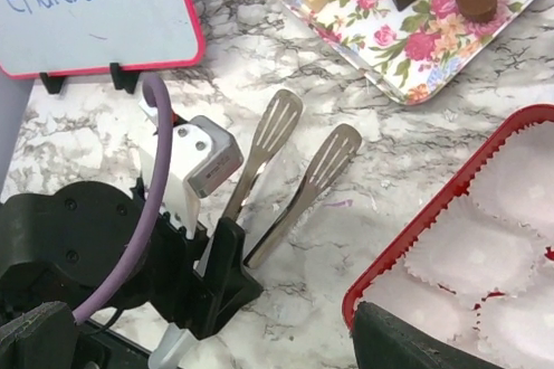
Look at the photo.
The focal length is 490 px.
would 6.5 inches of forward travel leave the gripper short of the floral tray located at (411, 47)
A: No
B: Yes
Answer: B: Yes
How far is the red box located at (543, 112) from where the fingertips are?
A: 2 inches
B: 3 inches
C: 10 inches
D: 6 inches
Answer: C: 10 inches
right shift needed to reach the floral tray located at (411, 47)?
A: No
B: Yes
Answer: B: Yes
